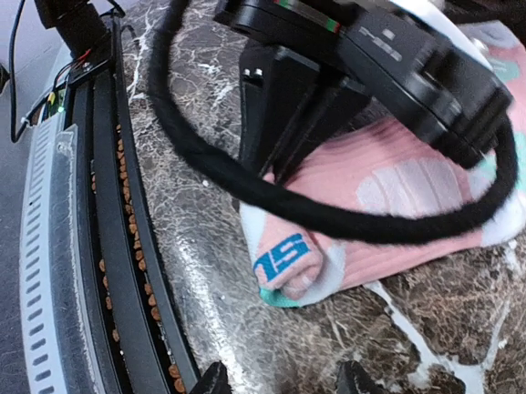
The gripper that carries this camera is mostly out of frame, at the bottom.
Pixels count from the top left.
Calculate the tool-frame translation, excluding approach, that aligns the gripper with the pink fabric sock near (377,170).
Right 0.050 m / up 0.041 m.
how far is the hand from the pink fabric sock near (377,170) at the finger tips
0.115 m.
